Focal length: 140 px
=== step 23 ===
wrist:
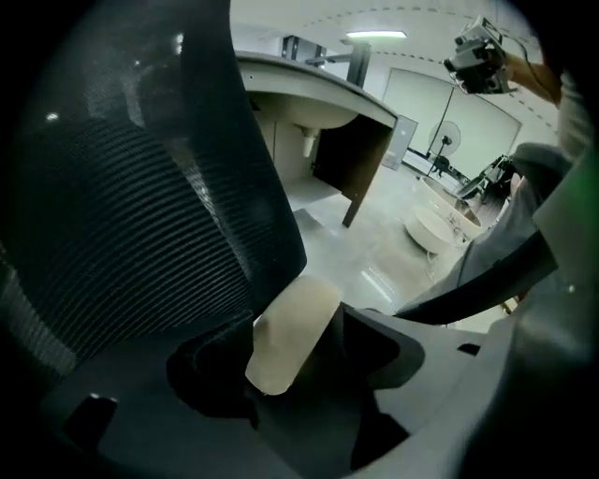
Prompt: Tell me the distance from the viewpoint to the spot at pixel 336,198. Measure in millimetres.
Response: Roughly 1274 mm.

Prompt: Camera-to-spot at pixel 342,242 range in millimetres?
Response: Roughly 913 mm from the viewpoint.

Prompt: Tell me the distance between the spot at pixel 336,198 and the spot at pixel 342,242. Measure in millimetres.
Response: I'd say 554 mm.

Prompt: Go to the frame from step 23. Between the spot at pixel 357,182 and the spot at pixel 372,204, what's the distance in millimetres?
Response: ~609 mm

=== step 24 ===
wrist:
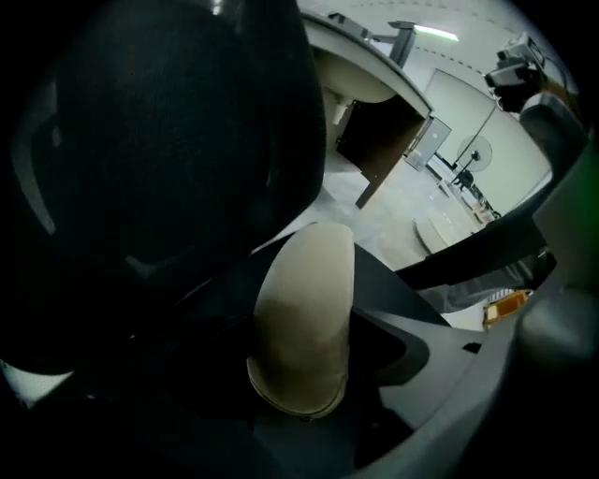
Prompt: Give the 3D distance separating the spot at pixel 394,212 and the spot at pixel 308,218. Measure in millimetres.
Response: I'd say 810 mm.

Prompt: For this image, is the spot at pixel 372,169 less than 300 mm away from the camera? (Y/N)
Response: N

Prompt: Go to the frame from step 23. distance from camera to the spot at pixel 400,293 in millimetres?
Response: Maybe 696 mm.

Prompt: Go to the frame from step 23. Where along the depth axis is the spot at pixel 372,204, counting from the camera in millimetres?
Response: 1297 mm.

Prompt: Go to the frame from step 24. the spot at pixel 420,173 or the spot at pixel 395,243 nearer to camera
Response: I'd say the spot at pixel 395,243.

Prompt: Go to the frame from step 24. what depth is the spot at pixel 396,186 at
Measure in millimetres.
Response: About 1377 mm.

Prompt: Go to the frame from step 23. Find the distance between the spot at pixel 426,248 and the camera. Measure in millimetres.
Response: Approximately 872 mm.

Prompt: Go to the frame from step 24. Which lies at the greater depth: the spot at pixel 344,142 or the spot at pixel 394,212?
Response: The spot at pixel 394,212 is farther.

